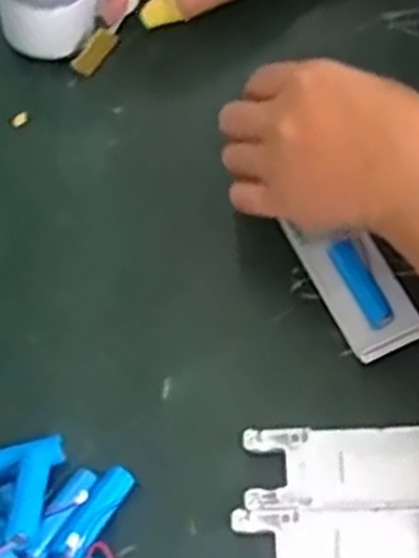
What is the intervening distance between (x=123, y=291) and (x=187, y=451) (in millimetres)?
97

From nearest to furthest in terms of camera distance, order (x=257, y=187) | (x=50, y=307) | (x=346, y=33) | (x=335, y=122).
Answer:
(x=335, y=122)
(x=257, y=187)
(x=50, y=307)
(x=346, y=33)

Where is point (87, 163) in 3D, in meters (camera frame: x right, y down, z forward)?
(-0.072, -0.069, 0.510)

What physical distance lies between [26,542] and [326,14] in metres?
0.38

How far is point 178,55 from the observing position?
0.55 meters

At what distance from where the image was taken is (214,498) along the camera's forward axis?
16.18 inches

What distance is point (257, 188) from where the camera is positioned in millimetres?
425

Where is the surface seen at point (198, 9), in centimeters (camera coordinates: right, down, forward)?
(-0.7, -16.8, 53.6)

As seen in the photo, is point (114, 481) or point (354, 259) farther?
point (354, 259)

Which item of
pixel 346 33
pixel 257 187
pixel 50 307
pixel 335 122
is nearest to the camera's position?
pixel 335 122

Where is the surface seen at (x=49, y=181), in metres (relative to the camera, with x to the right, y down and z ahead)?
(-0.095, -0.058, 0.511)

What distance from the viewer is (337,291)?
0.45 meters

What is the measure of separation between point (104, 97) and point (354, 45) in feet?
0.53

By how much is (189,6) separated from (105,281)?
0.19 m

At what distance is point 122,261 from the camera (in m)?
0.47

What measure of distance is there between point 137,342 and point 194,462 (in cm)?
7.3

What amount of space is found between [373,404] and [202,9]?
0.889 feet

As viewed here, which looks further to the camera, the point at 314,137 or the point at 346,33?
the point at 346,33

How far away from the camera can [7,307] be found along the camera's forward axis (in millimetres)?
475

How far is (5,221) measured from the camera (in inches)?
19.85

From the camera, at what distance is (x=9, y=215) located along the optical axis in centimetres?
50.5

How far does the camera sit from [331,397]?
429 millimetres
